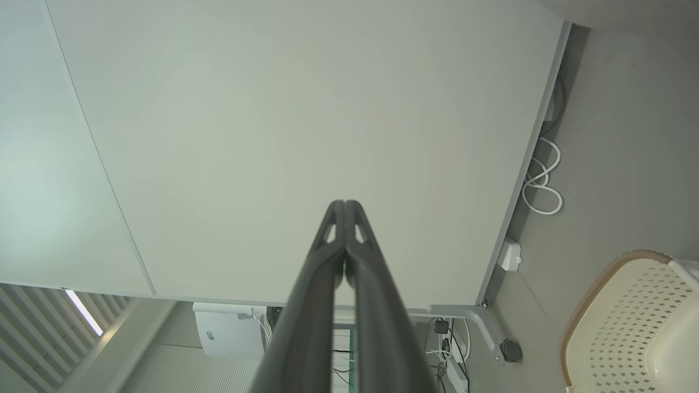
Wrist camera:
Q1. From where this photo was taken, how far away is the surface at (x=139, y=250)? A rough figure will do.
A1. ~87 centimetres.

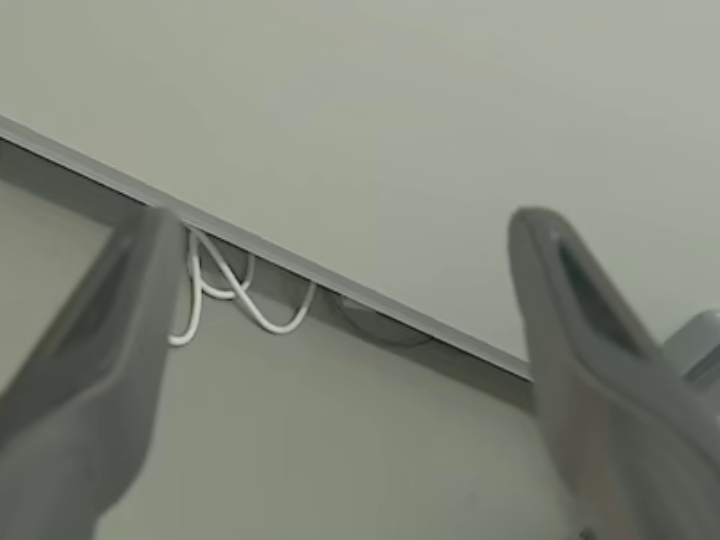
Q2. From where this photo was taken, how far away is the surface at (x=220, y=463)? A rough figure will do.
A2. ~74 centimetres.

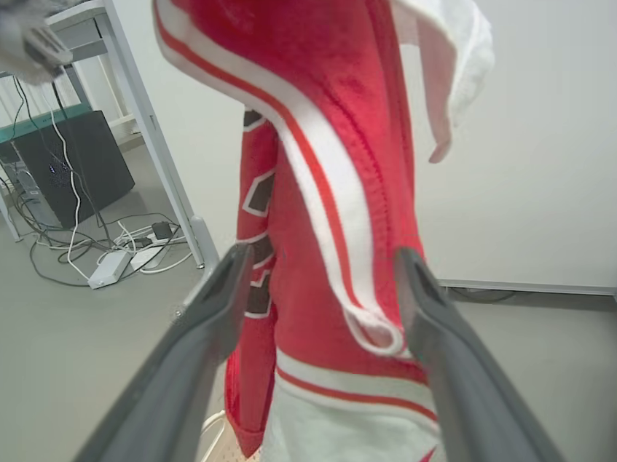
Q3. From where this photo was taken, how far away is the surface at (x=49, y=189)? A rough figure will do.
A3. ~164 centimetres.

